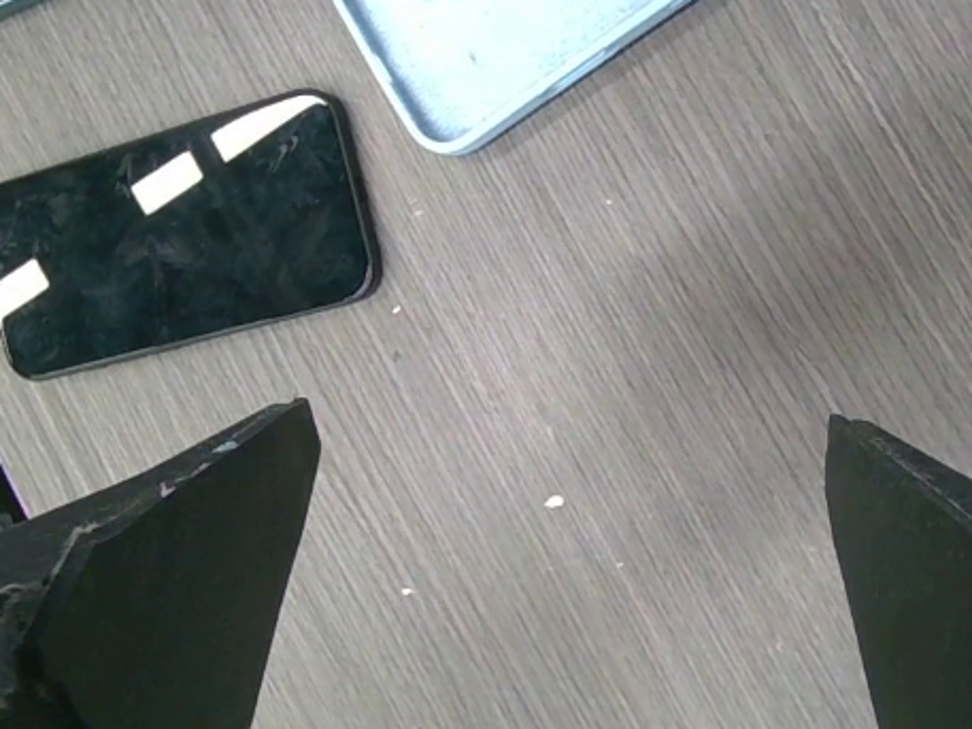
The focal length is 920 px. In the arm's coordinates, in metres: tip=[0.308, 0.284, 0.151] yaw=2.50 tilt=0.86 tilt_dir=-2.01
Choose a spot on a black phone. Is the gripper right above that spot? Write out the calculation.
Black phone: pixel (186, 239)
Spot straight below the gripper: (670, 362)
Gap right in the picture ≈ -0.162 m
Gap up in the picture ≈ 0.039 m
Picture right, in the arm's axes = (cos(yaw), sin(yaw)) = (cos(2.50), sin(2.50)) = (-0.801, 0.598)
Picture up, in the arm's axes = (-sin(yaw), cos(yaw)) = (-0.598, -0.801)
Move = gap right · picture right + gap up · picture up = -0.162 · (-0.801, 0.598) + 0.039 · (-0.598, -0.801) = (0.106, -0.128) m
Goal = tip + move = (0.308, 0.284) + (0.106, -0.128) = (0.414, 0.156) m
Distance to move = √(0.106² + (-0.128)²) = 0.166 m
Lined up (within 0.02 m)? 0.166 ≥ 0.02, so no
